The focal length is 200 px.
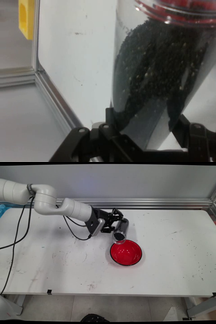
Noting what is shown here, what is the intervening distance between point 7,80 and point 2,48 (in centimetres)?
31.6

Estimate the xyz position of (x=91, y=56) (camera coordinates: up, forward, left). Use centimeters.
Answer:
(5.5, 45.7, 3.6)

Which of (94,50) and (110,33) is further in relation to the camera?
(94,50)

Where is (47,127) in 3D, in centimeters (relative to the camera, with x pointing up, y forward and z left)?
(-17.3, 76.3, 22.4)

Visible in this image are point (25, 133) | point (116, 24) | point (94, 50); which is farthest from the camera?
point (25, 133)

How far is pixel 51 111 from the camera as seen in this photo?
827 mm

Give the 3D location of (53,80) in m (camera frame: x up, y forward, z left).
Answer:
(0.000, 0.684, 0.184)

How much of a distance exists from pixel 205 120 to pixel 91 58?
27.6 cm

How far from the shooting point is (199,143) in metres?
0.110

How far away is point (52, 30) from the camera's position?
2.067 ft

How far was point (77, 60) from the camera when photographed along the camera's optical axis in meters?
0.520

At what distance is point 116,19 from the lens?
36.5cm

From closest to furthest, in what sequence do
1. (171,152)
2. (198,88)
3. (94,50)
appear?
(171,152)
(198,88)
(94,50)

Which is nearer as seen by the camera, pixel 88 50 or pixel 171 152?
pixel 171 152

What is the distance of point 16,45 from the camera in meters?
1.169

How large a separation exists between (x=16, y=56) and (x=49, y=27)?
0.539 metres

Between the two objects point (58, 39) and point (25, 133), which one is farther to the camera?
point (25, 133)

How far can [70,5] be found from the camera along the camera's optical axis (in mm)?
509

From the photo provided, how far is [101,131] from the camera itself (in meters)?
0.130

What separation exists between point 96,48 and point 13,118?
19.73 inches

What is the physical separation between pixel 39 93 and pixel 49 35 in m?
0.347

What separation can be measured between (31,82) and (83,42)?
578mm

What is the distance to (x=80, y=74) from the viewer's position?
0.517 m
